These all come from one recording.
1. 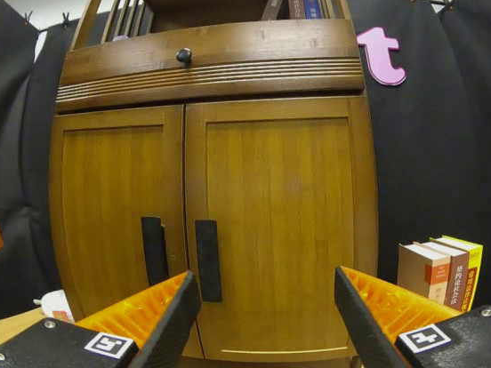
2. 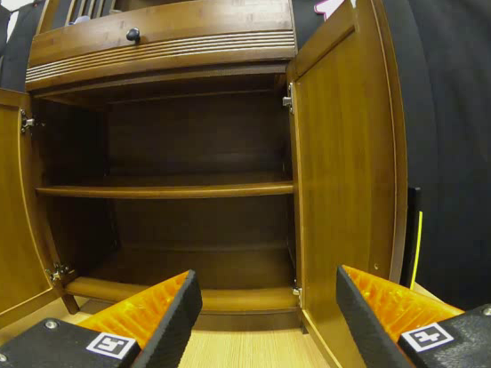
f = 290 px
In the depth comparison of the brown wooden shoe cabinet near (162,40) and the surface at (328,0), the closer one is the brown wooden shoe cabinet near (162,40).
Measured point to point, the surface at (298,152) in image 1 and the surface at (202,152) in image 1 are 14.4 cm apart.
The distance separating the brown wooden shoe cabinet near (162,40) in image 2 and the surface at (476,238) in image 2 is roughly 119.5 cm.
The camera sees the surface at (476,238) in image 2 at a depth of 78.4 cm.
